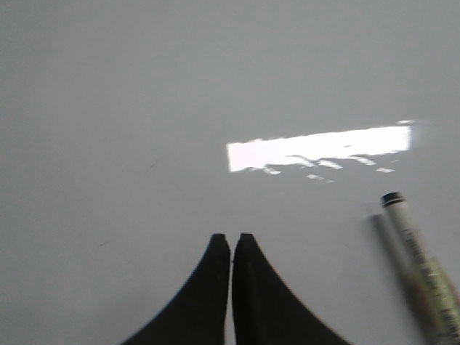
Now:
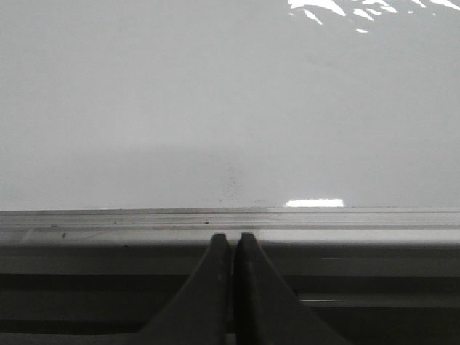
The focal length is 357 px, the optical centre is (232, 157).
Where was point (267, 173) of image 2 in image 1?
out of view
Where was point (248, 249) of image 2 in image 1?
on the gripper
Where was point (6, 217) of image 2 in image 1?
out of view
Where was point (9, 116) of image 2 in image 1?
out of view
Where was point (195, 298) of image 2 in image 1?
on the gripper
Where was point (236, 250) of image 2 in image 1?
on the gripper
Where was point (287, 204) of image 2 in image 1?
out of view
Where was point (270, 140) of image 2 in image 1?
out of view
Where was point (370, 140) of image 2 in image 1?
out of view
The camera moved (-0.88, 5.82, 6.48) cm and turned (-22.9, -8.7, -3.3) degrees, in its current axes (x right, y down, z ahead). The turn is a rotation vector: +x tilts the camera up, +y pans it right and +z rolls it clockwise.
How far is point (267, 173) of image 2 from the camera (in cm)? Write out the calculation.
Match in image 1: out of view, so can't triangulate
Estimated depth ≈ 19.1 cm
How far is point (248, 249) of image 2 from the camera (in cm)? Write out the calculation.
Match in image 1: it moves with the camera, so can't triangulate
Estimated depth ≈ 10.0 cm
